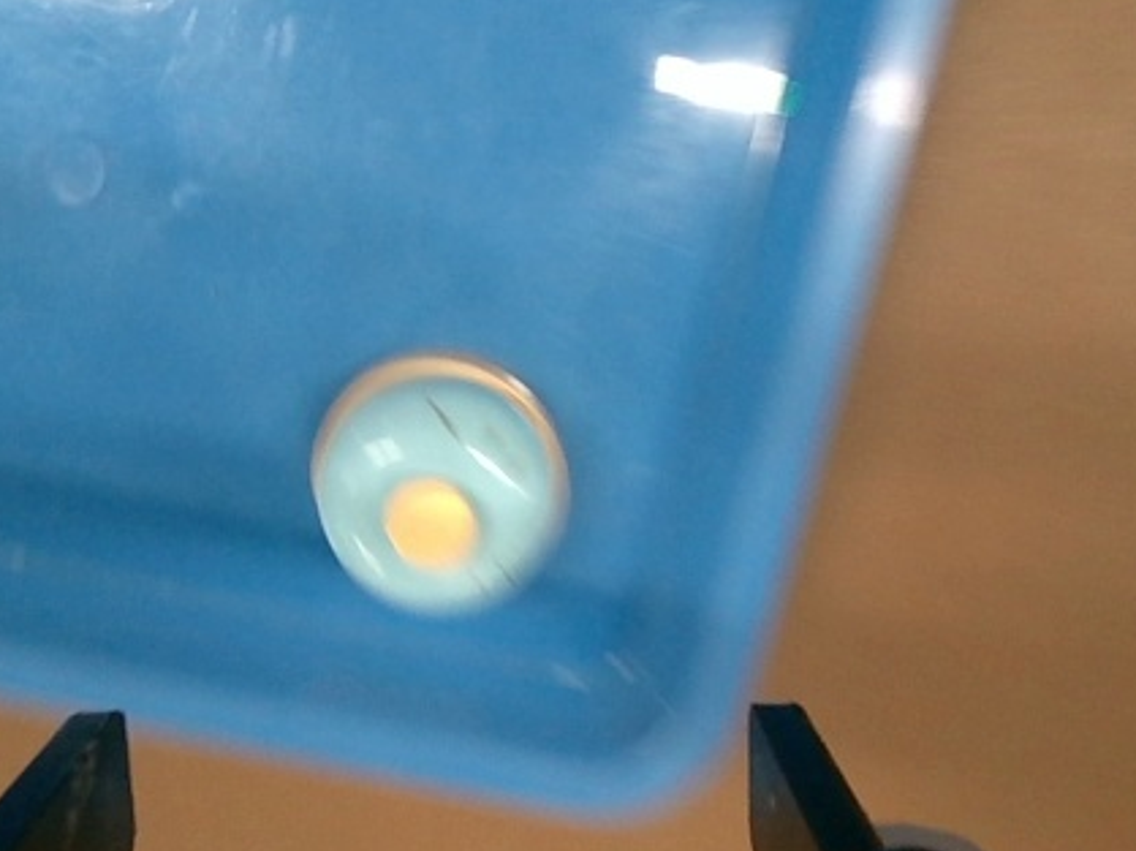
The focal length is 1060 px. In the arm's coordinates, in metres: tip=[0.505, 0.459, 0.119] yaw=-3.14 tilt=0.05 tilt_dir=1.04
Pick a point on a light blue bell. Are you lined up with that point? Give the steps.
Light blue bell: pixel (441, 482)
Where the gripper would land: (467, 552)
Error right in the picture ≈ -0.006 m
Error up in the picture ≈ 0.015 m
Picture right, in the arm's axes = (cos(yaw), sin(yaw)) = (cos(-3.14), sin(-3.14)) = (-1.000, -0.002)
Picture up, in the arm's axes = (-sin(yaw), cos(yaw)) = (0.002, -1.000)
Move = error right × picture right + error up × picture up = -0.006 × (-1.000, -0.002) + 0.015 × (0.002, -1.000) = (0.006, -0.015) m
New position = tip + move = (0.505, 0.459) + (0.006, -0.015) = (0.511, 0.444) m
Distance to move = √(0.006² + (-0.015)²) = 0.016 m
Lined up (within 0.02 m)? 0.016 < 0.02, so yes
